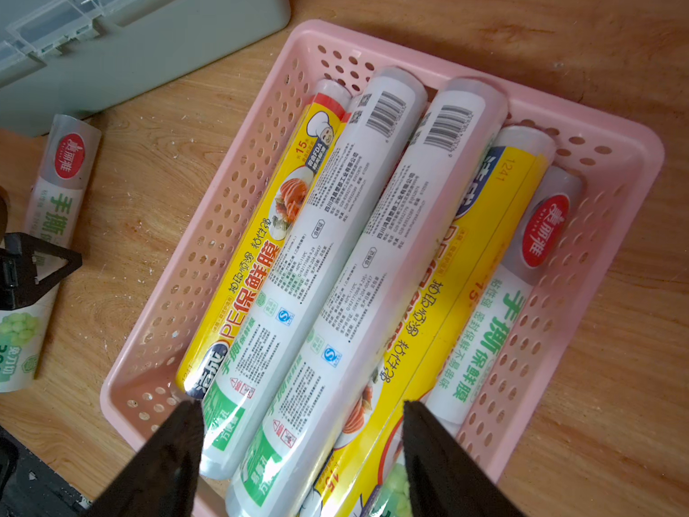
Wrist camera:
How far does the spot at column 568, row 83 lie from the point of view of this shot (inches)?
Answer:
11.3in
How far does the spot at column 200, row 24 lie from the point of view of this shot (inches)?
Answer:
11.3in
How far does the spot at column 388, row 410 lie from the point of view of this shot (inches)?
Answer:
7.9in
